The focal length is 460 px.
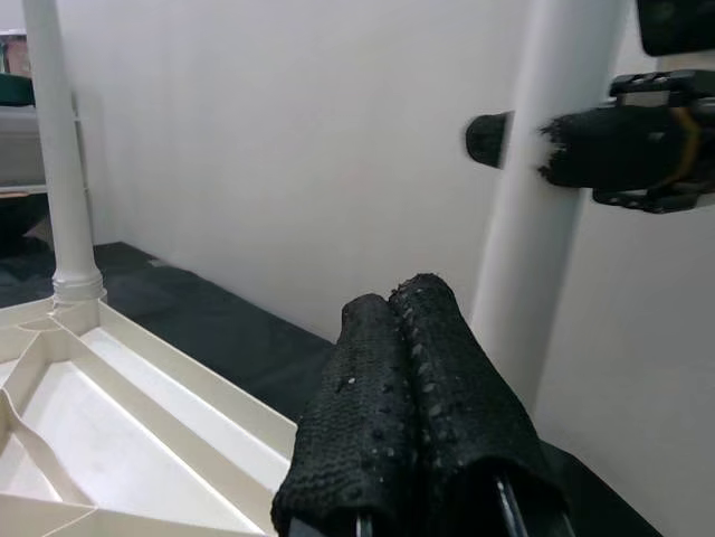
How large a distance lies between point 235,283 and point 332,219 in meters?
0.273

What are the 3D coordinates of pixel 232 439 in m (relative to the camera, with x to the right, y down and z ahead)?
(-0.097, 0.130, 0.347)

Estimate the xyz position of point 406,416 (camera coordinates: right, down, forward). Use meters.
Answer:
(0.006, 0.021, 0.063)

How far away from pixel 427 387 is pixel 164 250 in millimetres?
970

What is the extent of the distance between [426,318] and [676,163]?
164 millimetres

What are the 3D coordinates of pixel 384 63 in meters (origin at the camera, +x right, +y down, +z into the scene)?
(0.029, -0.239, 0.537)

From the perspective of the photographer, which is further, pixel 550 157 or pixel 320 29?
pixel 320 29

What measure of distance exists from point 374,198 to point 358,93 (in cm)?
13.1

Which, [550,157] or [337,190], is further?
[337,190]

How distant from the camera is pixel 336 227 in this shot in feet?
2.074

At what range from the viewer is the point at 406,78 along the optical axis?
52.2 centimetres

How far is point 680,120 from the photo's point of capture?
0.586ft

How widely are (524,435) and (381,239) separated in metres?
0.526

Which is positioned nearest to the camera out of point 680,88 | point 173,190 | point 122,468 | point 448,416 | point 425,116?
point 448,416

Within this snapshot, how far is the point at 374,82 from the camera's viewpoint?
1.804ft

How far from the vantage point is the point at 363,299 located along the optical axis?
0.306 ft

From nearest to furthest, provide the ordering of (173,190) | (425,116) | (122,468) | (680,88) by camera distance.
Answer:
1. (680,88)
2. (122,468)
3. (425,116)
4. (173,190)

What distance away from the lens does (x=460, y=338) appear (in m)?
0.070

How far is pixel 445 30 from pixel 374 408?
0.507 metres

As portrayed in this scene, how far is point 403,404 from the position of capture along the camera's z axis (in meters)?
0.064

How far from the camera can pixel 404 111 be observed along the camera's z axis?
531 mm

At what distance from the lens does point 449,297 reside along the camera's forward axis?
88 mm

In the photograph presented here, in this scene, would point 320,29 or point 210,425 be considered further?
point 320,29
